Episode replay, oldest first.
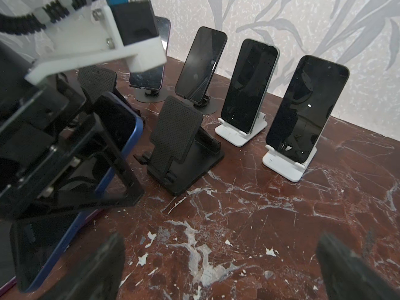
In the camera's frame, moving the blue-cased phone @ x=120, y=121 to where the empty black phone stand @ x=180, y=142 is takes 3.1 centimetres to the right, 2.4 centimetres down and 9.1 centimetres forward.
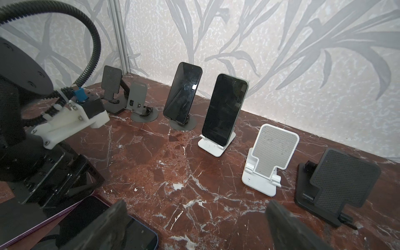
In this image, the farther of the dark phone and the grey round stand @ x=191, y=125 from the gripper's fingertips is the grey round stand.
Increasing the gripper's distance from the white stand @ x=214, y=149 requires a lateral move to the left.
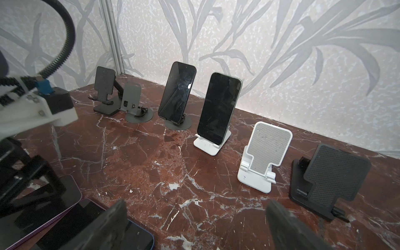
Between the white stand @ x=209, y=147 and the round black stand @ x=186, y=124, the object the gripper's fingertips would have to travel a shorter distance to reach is the white stand.
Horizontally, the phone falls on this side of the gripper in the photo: right
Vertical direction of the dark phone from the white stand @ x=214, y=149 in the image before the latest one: up
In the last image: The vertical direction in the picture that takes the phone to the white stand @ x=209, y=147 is down.
